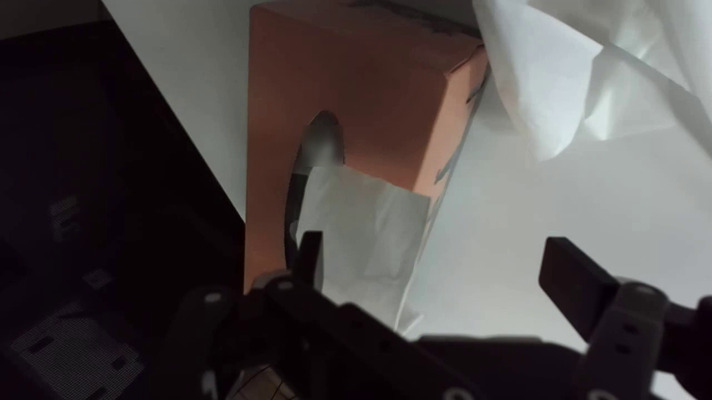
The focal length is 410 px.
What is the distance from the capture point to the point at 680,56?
21.5 centimetres

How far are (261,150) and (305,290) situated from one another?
0.562ft

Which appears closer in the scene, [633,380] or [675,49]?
[633,380]

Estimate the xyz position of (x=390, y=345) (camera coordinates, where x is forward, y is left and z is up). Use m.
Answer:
(0.085, -0.007, -0.030)

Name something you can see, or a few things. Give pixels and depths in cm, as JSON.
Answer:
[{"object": "box", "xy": [372, 106], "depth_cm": 21.2}, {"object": "protruding tissue", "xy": [364, 230], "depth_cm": 19.4}, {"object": "counter", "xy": [500, 234], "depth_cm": 34.7}]

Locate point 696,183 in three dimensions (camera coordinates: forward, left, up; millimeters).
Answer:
(260, -216, 12)

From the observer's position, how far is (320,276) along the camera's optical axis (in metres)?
0.14

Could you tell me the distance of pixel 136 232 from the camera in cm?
59.3

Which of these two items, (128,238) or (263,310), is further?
(128,238)

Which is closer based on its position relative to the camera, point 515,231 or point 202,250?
point 515,231

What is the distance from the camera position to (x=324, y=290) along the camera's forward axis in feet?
0.65

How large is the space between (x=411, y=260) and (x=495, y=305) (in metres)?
0.24

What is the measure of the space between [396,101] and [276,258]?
0.17 meters

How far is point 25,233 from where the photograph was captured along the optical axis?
52.8cm

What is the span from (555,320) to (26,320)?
61.5cm

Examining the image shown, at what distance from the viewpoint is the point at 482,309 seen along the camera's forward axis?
15.56 inches

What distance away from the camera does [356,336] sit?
0.09 meters

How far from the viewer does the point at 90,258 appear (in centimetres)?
56.4
